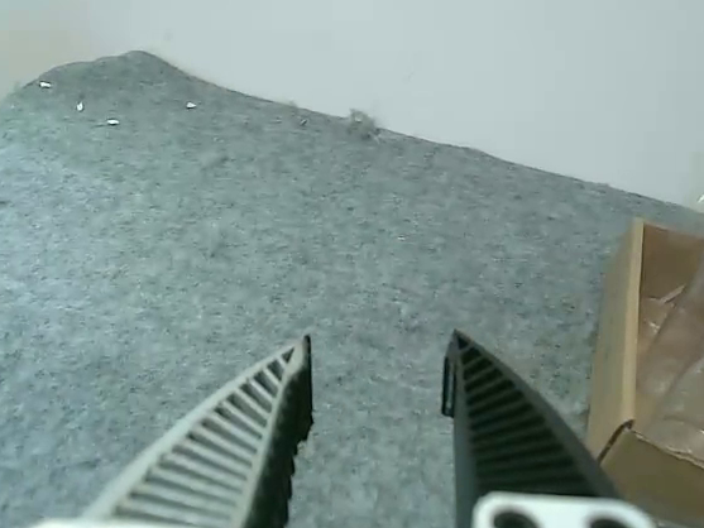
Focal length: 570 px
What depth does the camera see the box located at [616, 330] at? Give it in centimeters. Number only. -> 29.6
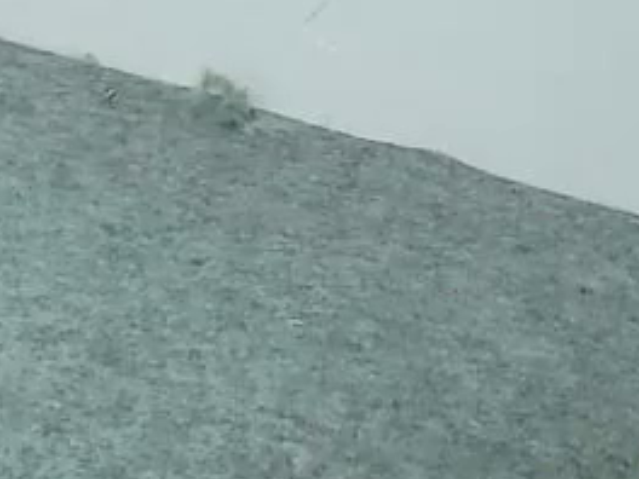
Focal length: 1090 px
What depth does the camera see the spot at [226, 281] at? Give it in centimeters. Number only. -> 41.4
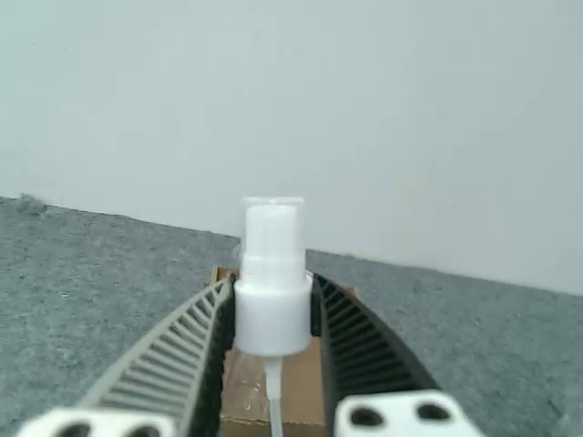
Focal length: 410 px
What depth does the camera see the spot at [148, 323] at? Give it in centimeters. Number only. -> 40.3
